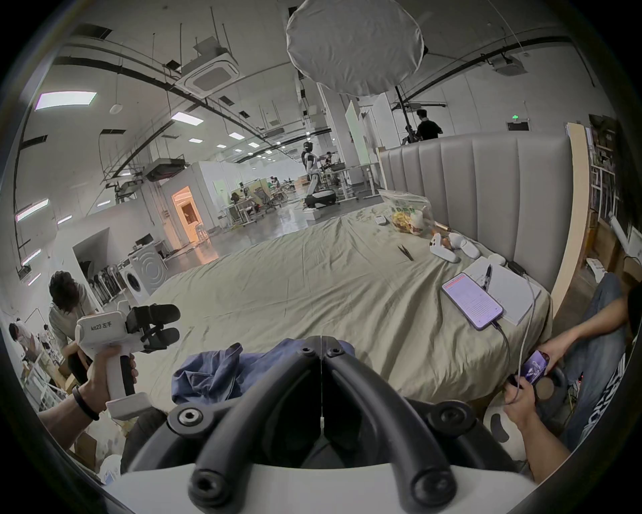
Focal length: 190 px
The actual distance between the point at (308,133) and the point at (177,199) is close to 6.0 m.
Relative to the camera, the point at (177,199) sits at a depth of 6.0 m.
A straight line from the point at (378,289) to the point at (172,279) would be 1.6 m long.
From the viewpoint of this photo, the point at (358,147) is 3.9 m away.
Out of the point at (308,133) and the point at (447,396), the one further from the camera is the point at (308,133).
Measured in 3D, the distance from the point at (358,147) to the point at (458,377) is 4.6 m.
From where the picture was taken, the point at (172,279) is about 1.3 m away.
